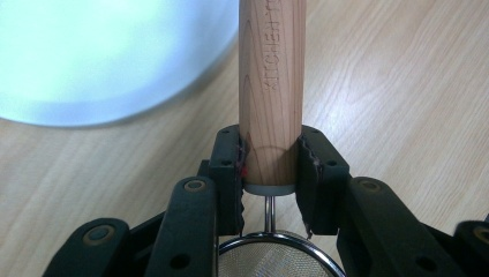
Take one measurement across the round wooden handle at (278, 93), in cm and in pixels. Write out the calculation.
Real span ≈ 2.3 cm
Endpoints: (239, 93), (302, 93)
Span in pixels = 302 − 239 = 63 px
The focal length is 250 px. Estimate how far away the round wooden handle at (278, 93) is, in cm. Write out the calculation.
Depth = focal length × real span ÷ span in pixels = 250 × 2.3 ÷ 63 = 9.1 cm
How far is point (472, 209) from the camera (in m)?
0.169
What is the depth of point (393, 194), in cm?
6.9
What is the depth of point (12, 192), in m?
0.141
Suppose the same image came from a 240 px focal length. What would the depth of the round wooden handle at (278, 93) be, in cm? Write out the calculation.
Depth = focal length × real span ÷ span in pixels = 240 × 2.3 ÷ 63 = 8.8 cm
